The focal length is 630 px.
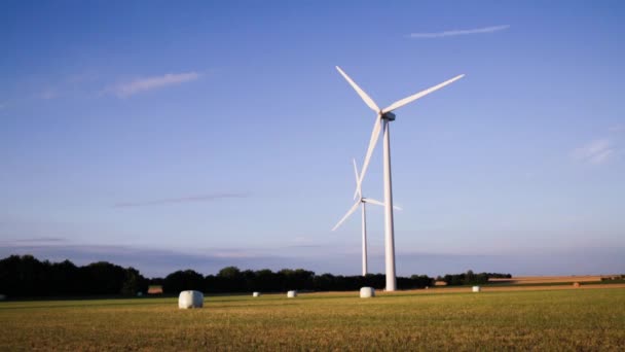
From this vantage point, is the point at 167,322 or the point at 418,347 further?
the point at 167,322

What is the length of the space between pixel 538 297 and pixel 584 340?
30.2 metres

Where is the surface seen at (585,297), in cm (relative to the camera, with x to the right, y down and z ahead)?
(1873, 836, 4303)

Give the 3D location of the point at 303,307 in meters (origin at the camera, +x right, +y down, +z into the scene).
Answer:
(-0.58, 8.65, 41.38)

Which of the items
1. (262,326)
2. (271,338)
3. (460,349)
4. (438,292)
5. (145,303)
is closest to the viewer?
(460,349)

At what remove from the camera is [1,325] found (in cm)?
2950

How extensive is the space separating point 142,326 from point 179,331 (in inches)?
154

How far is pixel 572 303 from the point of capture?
36.0m

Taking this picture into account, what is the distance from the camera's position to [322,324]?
2459cm

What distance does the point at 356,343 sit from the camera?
17.8m

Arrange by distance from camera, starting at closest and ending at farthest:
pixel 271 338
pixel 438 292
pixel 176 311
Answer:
pixel 271 338 → pixel 176 311 → pixel 438 292

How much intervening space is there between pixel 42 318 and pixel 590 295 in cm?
3784

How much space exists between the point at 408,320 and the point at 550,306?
11.7 m

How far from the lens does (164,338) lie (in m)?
21.1

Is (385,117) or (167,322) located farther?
(385,117)

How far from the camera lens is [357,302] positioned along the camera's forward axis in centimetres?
4800

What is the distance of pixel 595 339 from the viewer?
56.7 feet

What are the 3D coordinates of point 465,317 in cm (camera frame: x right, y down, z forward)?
(641, 593, 2631)

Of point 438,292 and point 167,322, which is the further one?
point 438,292

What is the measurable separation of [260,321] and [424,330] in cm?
919

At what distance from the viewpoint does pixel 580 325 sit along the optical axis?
21.1 meters

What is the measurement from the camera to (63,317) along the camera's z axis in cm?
3584

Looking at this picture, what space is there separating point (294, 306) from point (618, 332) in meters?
27.6
